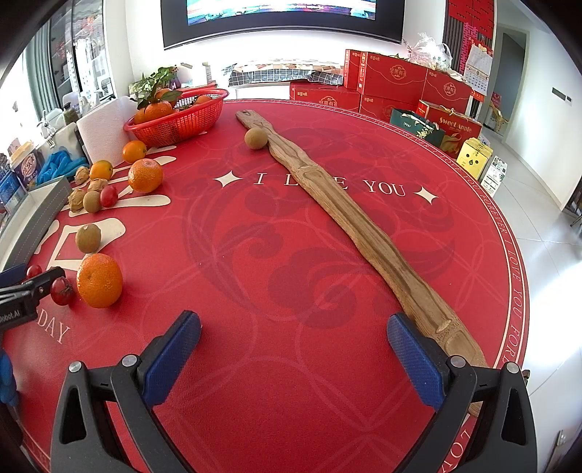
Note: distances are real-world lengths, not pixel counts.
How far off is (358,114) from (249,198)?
29.5 cm

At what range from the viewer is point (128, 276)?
0.128 meters

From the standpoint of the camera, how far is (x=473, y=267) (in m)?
0.134

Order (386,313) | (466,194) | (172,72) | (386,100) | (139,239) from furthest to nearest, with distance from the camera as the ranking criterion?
(172,72) → (386,100) → (466,194) → (139,239) → (386,313)

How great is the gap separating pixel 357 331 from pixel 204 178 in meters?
0.185

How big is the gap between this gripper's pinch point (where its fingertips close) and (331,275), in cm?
3.0

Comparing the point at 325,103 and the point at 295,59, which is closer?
the point at 325,103

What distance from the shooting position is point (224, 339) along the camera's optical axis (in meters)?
0.106

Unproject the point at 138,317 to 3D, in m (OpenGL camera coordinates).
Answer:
(-0.096, -0.042, -0.110)

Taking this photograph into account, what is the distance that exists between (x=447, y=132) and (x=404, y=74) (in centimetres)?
44.2

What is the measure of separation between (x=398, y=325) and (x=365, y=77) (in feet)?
4.462

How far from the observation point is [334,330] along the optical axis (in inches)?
4.35

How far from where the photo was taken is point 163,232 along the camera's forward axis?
0.153 metres

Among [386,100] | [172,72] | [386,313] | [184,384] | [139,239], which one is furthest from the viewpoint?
[172,72]

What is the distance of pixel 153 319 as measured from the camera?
0.110m

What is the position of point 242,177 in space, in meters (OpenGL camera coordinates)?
(-0.047, 0.066, -0.197)

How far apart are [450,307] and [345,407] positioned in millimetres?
90

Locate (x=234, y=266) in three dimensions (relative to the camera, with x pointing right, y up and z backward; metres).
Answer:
(-0.036, -0.011, -0.135)

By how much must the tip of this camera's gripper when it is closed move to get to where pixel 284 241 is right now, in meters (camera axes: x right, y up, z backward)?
(-0.007, 0.042, -0.019)

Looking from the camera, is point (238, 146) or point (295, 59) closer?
point (238, 146)

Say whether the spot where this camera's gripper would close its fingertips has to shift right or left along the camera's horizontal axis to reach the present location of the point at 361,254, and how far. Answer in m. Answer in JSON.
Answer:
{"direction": "right", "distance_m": 0.043}

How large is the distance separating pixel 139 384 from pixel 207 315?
6.1 cm

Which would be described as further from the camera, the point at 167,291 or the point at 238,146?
the point at 238,146

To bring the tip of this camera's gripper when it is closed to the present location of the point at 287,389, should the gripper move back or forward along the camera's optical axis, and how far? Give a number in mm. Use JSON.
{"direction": "back", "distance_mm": 38}

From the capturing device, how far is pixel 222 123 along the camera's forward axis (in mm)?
297

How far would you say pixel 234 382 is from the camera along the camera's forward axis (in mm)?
93

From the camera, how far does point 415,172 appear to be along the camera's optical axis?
21.3cm
